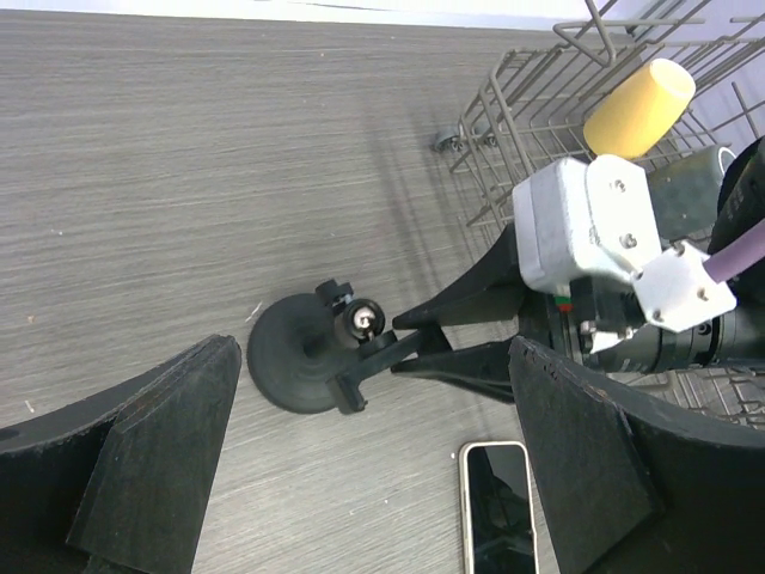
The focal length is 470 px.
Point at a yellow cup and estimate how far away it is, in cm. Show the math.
Position in the image: (634, 118)
Edges: (616, 87), (663, 134)
Apparent size = sqrt((663 - 616)^2 + (134 - 87)^2) = 66 px
True size: about 7.7 cm
Distance = focal length * true size / apparent size = 470 * 7.7 / 66 = 54.8 cm
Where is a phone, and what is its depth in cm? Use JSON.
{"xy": [495, 477], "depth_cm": 46.2}
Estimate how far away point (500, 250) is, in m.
0.226
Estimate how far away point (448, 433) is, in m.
0.468
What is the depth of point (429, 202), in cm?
53.3
